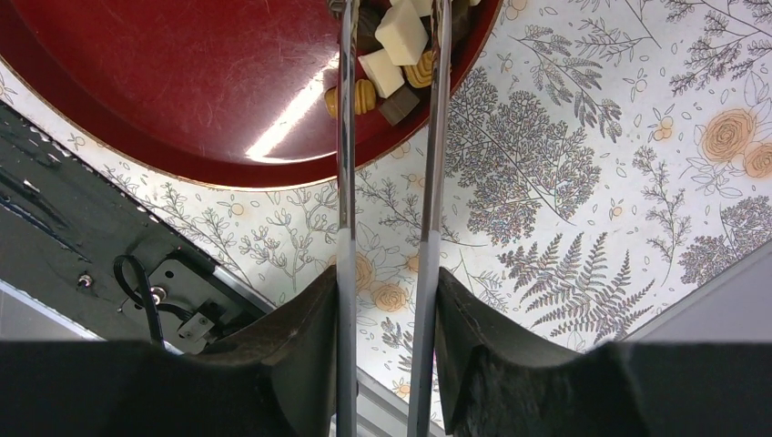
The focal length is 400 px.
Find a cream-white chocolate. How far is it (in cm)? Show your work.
Pixel: (384, 73)
Endpoints: (372, 53), (394, 90)
Size in pixels = √((394 - 372)² + (90 - 53)²) = 43 px
Real size ≈ 2.4 cm
Distance from the camera = focal length × real size / size in pixels = 400 × 2.4 / 43 = 22.3 cm
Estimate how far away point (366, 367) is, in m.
0.353
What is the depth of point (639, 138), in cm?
28.6
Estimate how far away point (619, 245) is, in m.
0.321
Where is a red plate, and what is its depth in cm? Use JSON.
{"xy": [191, 79], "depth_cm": 24.7}
